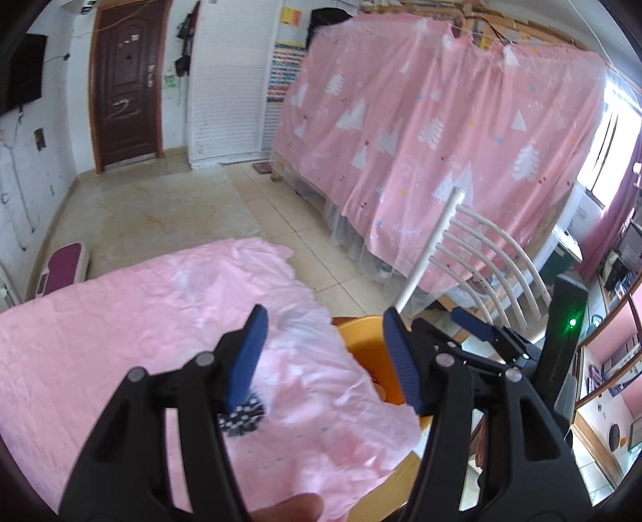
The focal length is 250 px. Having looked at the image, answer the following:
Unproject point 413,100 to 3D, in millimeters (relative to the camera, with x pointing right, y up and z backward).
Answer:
(449, 772, -1015)

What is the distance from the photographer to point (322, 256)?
60.24 inches

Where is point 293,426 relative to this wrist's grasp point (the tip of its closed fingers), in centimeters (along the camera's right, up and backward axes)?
(-2.6, -11.3, -4.3)

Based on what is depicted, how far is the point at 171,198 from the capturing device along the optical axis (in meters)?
1.720

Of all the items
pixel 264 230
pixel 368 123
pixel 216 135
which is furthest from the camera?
pixel 216 135

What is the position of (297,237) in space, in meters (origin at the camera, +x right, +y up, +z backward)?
(-0.181, 0.103, -1.623)

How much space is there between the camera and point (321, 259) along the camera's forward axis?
151.6 cm

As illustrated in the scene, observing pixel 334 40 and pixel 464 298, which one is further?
pixel 334 40

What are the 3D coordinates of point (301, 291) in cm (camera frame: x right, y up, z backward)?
(-3.0, -4.8, -31.0)

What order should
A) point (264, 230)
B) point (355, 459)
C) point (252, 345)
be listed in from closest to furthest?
point (252, 345)
point (355, 459)
point (264, 230)

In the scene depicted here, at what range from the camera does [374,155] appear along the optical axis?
1.278m

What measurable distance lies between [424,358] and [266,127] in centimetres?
273.7

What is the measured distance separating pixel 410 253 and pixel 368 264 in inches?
12.30

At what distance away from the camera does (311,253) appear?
5.057 ft

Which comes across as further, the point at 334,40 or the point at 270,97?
the point at 270,97

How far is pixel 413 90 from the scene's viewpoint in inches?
39.67

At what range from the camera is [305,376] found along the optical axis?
215mm

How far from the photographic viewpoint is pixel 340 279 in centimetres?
141.8

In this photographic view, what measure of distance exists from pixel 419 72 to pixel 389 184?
64.9 centimetres

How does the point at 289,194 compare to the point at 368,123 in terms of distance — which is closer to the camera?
the point at 368,123

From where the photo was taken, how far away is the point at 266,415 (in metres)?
0.176

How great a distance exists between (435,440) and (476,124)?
3.991 ft

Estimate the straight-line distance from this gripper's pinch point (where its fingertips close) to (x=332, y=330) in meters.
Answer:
0.171

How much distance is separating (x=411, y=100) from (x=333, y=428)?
4.350ft

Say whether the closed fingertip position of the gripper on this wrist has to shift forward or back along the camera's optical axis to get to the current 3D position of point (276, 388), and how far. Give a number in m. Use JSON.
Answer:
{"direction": "forward", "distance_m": 0.067}

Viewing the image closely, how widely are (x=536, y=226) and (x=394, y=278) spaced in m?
0.783

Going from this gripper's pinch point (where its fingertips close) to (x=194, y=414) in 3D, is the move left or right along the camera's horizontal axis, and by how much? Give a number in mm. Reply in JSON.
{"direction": "left", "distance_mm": 35}
